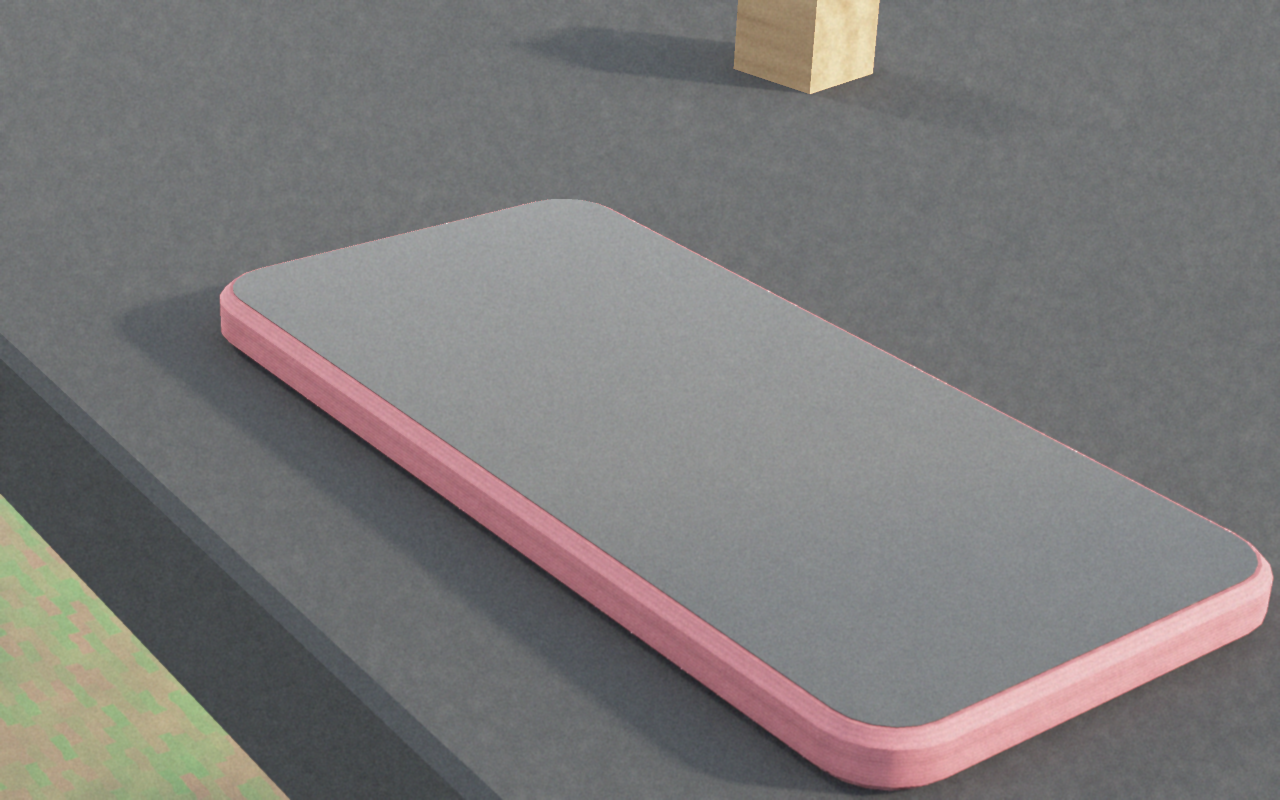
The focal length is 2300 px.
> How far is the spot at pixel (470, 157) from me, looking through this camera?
16.9 inches
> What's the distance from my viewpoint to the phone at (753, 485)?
11.9 inches
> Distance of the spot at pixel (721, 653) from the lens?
10.6 inches
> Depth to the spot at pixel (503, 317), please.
13.6 inches
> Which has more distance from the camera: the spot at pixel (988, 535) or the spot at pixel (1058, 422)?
the spot at pixel (1058, 422)
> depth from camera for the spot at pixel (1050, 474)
12.2 inches
